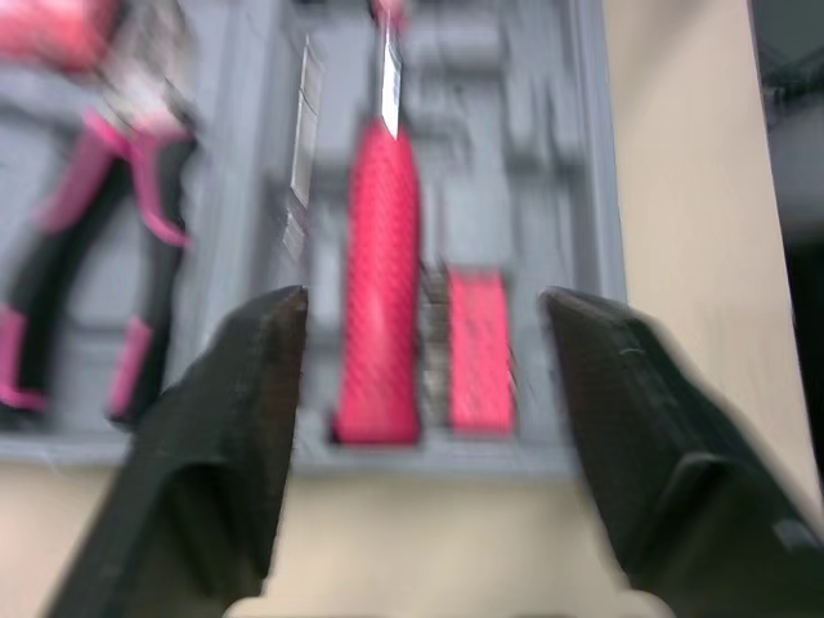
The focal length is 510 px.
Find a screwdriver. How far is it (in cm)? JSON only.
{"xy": [379, 406], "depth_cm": 13.9}
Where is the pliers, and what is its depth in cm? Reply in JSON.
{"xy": [135, 144], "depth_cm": 17.9}
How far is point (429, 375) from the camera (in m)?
0.153
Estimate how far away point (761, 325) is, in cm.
16.1
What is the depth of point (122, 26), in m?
0.193
